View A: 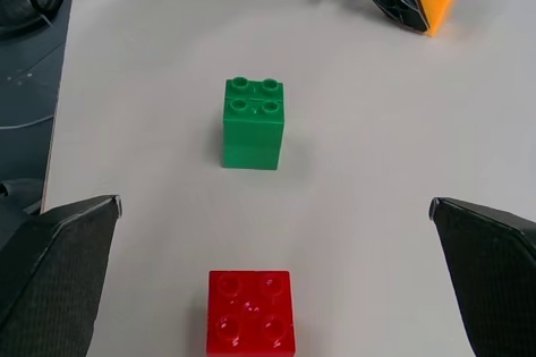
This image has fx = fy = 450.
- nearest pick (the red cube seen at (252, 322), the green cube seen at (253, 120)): The red cube
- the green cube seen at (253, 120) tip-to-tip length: 4.6 centimeters
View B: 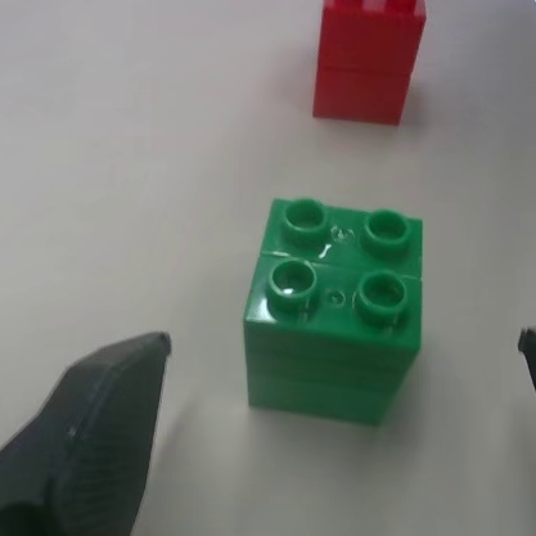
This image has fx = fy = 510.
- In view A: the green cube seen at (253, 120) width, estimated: 3.0 centimeters
